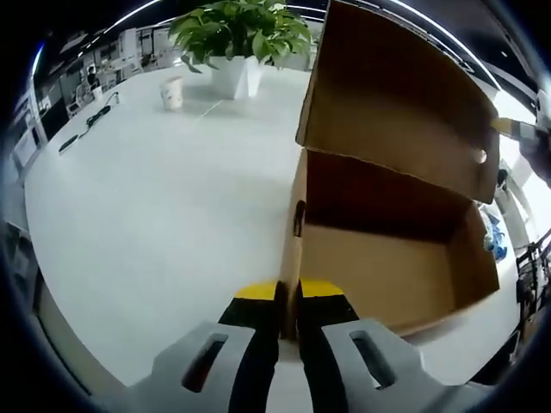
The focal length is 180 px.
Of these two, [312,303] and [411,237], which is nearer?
[312,303]

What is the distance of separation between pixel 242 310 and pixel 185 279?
12.2 centimetres

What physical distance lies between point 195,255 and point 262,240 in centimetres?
7.6

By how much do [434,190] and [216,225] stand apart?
273 millimetres

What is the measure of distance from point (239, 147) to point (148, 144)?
19.6 centimetres

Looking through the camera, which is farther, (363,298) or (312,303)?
(363,298)

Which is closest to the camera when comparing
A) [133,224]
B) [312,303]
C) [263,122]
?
[312,303]

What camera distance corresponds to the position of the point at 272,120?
1.209 feet

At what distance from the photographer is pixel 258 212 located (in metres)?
0.220

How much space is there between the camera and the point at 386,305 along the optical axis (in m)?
0.156

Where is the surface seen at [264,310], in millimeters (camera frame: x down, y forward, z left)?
(50, 73, 8)

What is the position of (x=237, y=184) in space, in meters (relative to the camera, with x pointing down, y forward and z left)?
(-0.022, 0.243, 0.063)

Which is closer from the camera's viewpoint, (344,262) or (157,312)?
(157,312)

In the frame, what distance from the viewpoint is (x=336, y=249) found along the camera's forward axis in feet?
0.653

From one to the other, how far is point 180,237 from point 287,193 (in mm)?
148

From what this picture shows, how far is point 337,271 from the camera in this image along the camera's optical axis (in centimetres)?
18.3

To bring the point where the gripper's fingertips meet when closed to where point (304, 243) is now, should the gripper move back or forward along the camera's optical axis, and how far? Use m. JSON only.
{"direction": "forward", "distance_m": 0.077}

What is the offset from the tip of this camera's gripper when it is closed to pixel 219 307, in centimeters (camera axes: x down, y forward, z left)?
(5.2, 2.1, 5.9)

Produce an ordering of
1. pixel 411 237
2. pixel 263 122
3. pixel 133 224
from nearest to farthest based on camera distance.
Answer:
1. pixel 133 224
2. pixel 411 237
3. pixel 263 122

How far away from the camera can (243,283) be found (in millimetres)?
165

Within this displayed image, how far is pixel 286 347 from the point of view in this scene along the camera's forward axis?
13.0 centimetres

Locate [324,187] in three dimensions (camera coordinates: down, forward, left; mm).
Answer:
(-14, 191, -44)

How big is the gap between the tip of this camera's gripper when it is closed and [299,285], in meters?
0.034

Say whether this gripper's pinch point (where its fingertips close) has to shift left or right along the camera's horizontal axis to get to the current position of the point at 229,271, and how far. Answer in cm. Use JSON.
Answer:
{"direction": "left", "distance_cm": 5.2}

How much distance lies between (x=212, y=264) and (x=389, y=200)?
21.3cm

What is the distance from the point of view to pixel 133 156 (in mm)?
255

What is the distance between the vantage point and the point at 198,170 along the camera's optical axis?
0.821 ft
